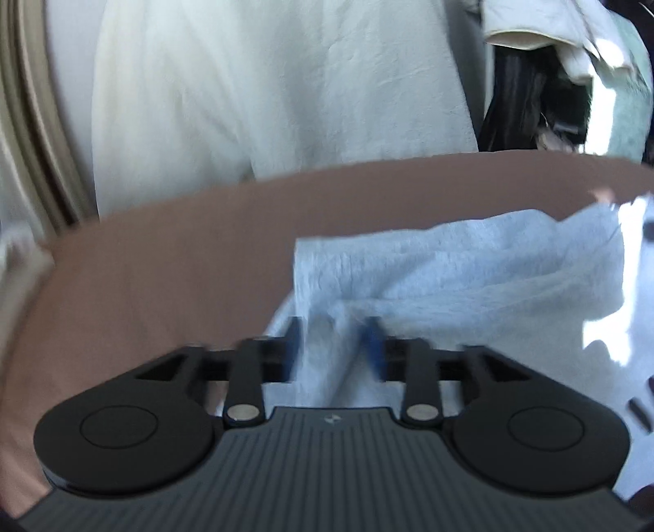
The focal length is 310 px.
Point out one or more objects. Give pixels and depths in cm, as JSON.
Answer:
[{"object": "light blue-grey garment", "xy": [470, 278], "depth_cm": 17.9}]

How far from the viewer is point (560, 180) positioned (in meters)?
0.324

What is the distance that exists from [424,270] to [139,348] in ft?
0.689

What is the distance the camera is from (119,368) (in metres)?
0.172

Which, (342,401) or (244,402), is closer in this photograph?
(244,402)

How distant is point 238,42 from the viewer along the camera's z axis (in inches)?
14.34

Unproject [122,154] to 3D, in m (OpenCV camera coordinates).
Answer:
(-0.416, -0.219, 0.464)

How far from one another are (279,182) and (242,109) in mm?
169

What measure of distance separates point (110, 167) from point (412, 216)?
59.4cm

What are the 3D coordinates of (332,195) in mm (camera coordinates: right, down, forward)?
(0, -75, 322)

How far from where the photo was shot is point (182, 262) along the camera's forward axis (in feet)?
0.844

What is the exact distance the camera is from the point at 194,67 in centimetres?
37.3

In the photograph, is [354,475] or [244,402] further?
[244,402]

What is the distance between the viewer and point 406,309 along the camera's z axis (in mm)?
168

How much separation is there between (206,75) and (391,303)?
1.479ft

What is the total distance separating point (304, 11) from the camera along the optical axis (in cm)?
37.1

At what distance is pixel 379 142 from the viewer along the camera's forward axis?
0.491 meters

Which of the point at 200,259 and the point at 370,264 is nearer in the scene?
the point at 370,264
